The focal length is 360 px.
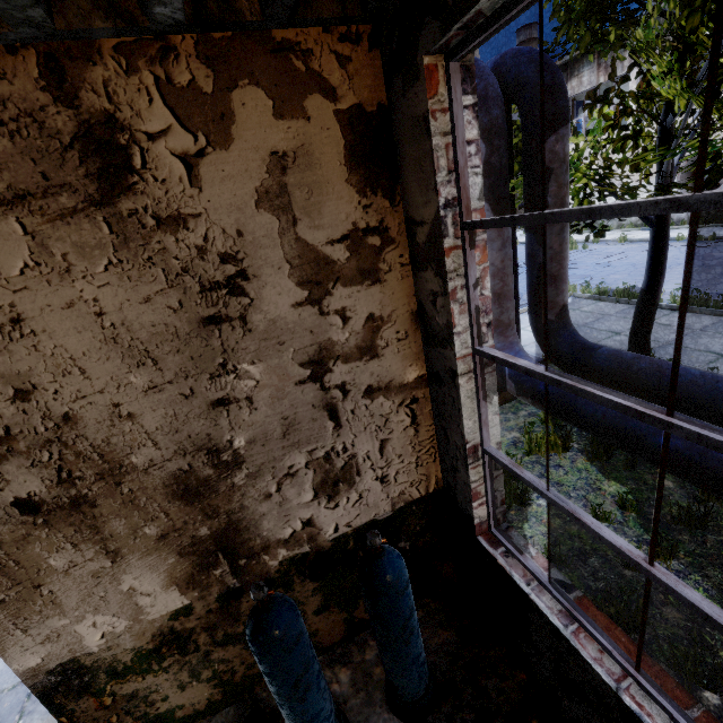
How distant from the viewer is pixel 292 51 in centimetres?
193

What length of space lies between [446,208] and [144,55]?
166 cm

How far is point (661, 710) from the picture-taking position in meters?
1.79

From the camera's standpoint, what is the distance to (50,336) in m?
1.90

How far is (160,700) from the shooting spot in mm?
2770

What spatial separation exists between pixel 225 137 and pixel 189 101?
22cm

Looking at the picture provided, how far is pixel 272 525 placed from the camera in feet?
8.85

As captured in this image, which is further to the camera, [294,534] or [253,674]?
[253,674]

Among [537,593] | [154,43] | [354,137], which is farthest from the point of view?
[537,593]

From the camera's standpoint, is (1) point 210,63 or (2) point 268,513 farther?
(2) point 268,513

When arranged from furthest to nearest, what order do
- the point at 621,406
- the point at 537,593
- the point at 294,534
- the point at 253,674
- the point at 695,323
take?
the point at 695,323
the point at 253,674
the point at 294,534
the point at 537,593
the point at 621,406

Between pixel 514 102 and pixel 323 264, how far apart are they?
4.65 metres

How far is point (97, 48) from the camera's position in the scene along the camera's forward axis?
5.46ft

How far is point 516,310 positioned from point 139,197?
19.8 feet

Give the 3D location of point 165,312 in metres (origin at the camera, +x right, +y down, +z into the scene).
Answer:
(-1.12, -0.28, 2.06)

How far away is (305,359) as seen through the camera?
2.43 metres

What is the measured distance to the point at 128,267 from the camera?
6.35 feet

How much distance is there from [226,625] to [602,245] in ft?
72.3

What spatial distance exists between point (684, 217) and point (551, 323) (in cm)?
2036

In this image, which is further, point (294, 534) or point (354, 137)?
point (294, 534)

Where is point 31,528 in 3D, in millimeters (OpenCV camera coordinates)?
(-1933, 975, 2115)

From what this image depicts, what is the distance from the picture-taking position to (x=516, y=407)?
6.48 m

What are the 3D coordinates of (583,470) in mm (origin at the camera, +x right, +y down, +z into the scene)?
(2946, 1447, 4797)
